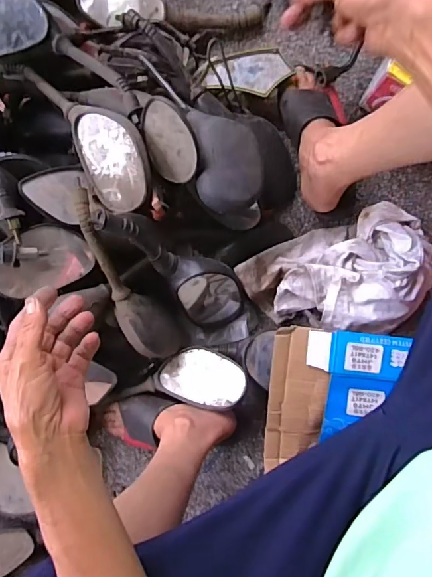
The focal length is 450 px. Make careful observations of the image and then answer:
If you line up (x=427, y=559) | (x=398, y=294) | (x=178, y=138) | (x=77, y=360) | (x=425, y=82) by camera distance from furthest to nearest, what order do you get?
(x=398, y=294) → (x=178, y=138) → (x=77, y=360) → (x=425, y=82) → (x=427, y=559)

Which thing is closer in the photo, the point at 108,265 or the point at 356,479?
the point at 356,479

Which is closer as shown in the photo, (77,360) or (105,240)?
(77,360)

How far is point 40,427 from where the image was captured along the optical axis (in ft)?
1.05

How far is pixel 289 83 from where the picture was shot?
0.68 metres

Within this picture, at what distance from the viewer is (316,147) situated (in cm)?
60.3

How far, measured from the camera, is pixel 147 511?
1.561 feet

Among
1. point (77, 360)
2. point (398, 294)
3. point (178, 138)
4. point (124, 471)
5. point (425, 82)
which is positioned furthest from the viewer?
point (124, 471)

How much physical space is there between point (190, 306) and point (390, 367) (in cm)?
32.5

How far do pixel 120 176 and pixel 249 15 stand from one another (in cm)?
33.7

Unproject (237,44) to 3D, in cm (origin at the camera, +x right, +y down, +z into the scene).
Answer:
(3.3, -38.7, 72.5)

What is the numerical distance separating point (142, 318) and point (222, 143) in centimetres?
25.4

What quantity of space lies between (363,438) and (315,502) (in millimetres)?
74

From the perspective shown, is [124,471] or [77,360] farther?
[124,471]

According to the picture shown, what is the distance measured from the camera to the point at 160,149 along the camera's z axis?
0.59 metres

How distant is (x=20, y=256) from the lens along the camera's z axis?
553 mm

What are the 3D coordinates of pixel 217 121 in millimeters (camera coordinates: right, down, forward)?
(1, -217, 593)

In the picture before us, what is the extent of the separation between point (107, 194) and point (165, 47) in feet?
0.70

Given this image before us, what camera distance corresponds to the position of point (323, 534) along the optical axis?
1.318 ft

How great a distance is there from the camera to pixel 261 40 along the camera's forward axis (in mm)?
722

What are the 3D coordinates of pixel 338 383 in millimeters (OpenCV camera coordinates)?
(136, 107, 512)

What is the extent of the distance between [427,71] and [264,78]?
36.9 centimetres

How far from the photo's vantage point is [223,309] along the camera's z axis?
2.410 ft
